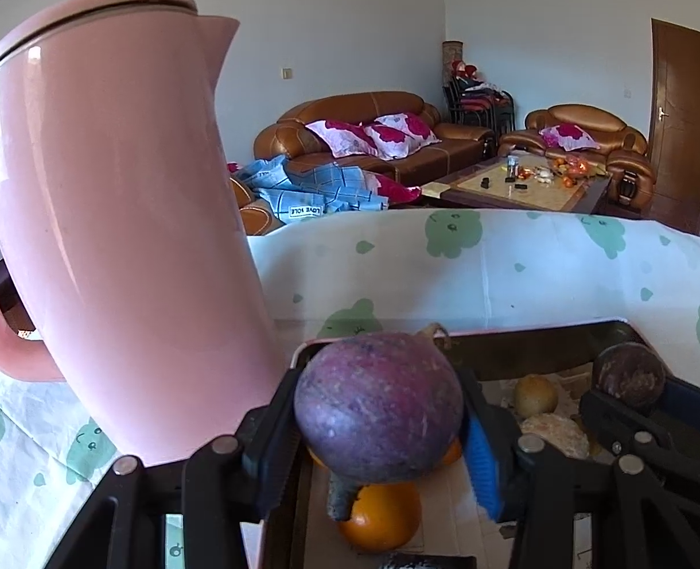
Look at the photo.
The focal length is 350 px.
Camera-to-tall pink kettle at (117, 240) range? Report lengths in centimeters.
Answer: 11.2
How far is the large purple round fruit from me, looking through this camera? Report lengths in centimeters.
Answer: 7.9
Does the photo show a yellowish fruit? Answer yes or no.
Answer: yes
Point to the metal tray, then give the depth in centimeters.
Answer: (536, 340), 17.7 cm
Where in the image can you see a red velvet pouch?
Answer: red velvet pouch not visible
